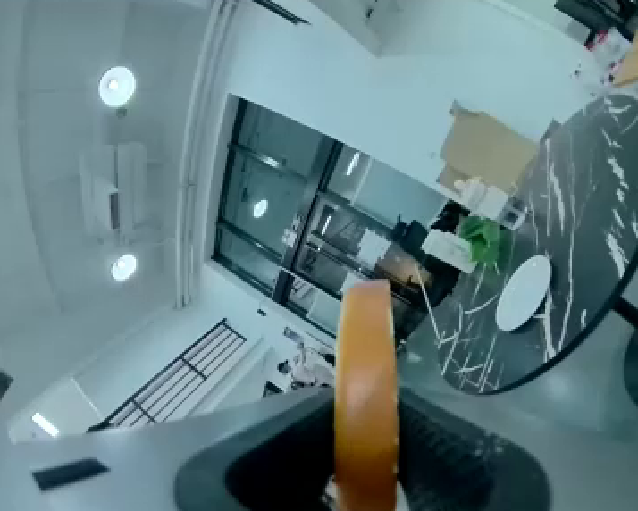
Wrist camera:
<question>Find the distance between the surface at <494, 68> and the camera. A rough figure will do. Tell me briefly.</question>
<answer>That's 7 feet.</answer>
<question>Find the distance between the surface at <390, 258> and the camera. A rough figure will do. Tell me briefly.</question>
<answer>That's 13 feet.</answer>
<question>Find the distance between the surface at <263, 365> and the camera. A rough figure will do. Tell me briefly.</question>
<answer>That's 18 feet.</answer>
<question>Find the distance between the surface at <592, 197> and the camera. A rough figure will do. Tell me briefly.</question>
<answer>That's 1 foot.</answer>
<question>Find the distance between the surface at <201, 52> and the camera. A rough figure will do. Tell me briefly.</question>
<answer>That's 11 feet.</answer>
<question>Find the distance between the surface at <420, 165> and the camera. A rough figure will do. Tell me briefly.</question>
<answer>That's 10 feet.</answer>
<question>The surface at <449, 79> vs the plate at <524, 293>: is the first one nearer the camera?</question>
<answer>No.</answer>
